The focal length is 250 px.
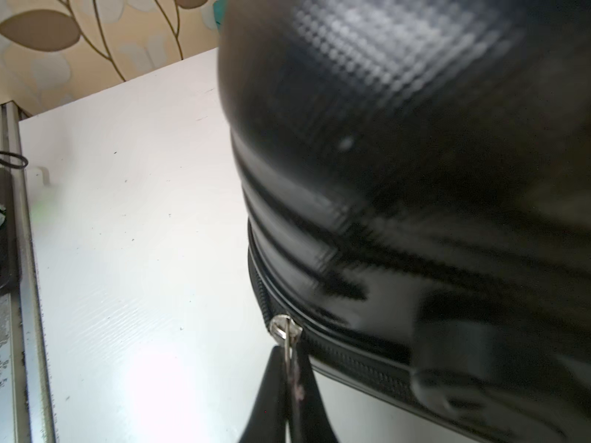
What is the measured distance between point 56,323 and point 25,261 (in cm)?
8.6

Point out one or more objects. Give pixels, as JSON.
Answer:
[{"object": "zipper track", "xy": [345, 359]}]

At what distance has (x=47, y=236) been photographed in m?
0.262

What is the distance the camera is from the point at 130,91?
1.428 ft

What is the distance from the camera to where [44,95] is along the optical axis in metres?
0.447

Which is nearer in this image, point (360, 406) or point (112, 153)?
point (360, 406)

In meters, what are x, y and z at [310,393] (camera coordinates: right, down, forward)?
(0.004, 0.044, 0.069)

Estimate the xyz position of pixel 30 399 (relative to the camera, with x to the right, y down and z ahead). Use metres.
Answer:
(-0.203, 0.127, 0.179)

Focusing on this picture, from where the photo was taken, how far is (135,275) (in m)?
0.235

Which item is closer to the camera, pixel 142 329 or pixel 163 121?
pixel 142 329

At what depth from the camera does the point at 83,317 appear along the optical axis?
0.701 ft

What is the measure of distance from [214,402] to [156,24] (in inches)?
24.92

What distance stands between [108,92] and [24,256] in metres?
0.327

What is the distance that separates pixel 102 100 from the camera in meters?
0.422

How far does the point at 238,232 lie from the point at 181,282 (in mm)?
72

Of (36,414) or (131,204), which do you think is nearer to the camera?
(36,414)

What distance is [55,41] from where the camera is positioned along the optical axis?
1.374 ft

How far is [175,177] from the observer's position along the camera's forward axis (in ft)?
1.014
